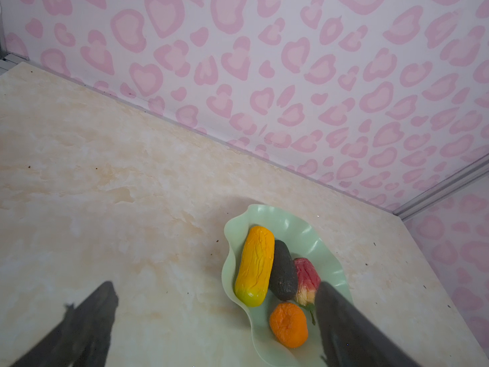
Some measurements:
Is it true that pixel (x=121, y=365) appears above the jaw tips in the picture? No
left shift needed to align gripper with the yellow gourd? No
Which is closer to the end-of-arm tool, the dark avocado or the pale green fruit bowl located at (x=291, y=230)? The dark avocado
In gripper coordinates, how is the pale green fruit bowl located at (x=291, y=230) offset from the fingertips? Right 146 mm, down 196 mm, forward 257 mm
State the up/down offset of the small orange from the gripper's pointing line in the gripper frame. Down 230 mm
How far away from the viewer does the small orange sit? ~310 mm
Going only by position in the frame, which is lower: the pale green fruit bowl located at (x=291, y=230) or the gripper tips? The gripper tips
